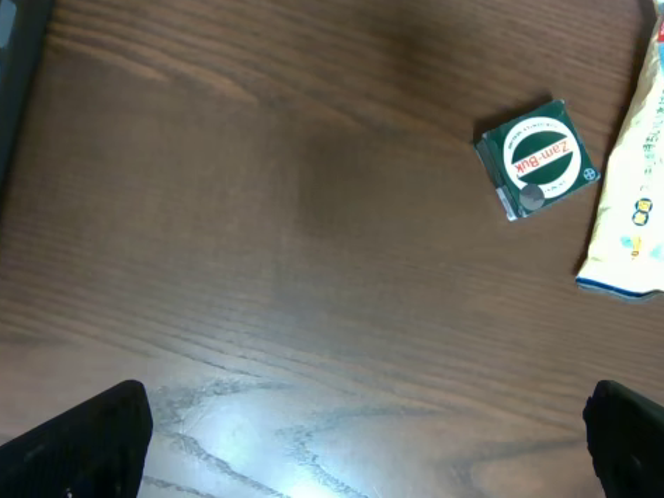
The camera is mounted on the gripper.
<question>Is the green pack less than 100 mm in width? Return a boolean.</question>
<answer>true</answer>
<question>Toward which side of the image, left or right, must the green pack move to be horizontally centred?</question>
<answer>left</answer>
